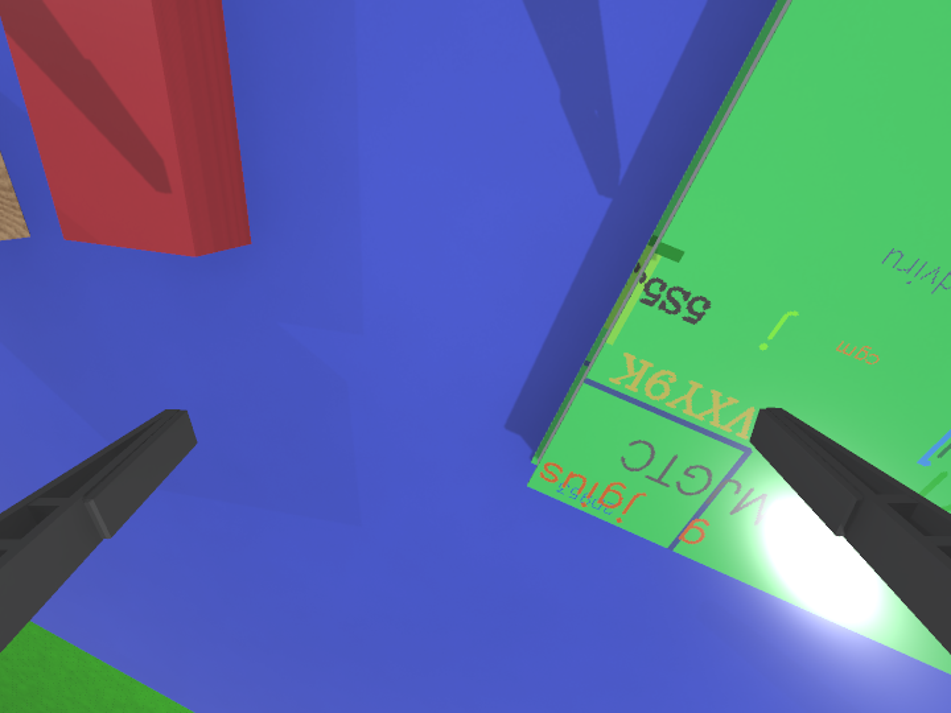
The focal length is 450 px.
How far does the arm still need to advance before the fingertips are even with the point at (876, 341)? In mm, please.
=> 22
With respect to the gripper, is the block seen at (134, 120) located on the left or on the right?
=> left
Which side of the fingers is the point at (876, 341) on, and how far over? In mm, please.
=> 88 to the right
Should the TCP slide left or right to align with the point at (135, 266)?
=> left
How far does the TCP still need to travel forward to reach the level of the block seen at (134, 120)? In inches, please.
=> 2.0
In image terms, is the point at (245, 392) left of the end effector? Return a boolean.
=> True
